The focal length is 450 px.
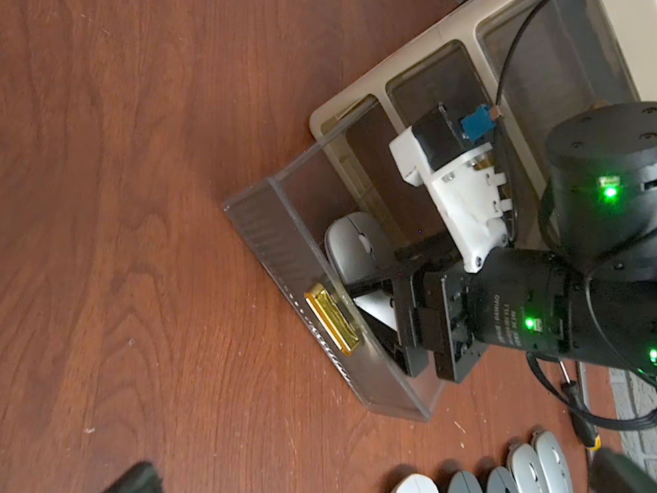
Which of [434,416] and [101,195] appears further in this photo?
[434,416]

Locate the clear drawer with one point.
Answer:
(269,237)

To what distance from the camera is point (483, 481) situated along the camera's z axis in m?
0.426

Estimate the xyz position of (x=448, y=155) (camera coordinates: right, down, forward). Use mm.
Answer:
(74, -52, 264)

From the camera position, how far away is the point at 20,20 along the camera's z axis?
0.253 m

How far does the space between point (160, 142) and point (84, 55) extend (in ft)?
0.193

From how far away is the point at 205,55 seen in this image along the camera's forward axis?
0.319 m

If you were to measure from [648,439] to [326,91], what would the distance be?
0.723m

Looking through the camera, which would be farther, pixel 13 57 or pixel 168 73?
pixel 168 73

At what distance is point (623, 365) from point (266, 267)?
0.721 ft

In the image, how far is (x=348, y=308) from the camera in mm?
281

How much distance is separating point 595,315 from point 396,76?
0.598 feet

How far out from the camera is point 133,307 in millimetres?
263

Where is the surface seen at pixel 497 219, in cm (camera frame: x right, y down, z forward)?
(10.8, -1.6, 27.2)

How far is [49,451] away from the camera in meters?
0.230

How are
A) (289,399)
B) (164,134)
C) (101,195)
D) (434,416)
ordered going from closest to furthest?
(101,195)
(164,134)
(289,399)
(434,416)

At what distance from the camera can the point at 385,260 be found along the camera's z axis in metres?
0.353

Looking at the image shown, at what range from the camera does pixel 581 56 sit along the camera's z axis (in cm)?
22.2
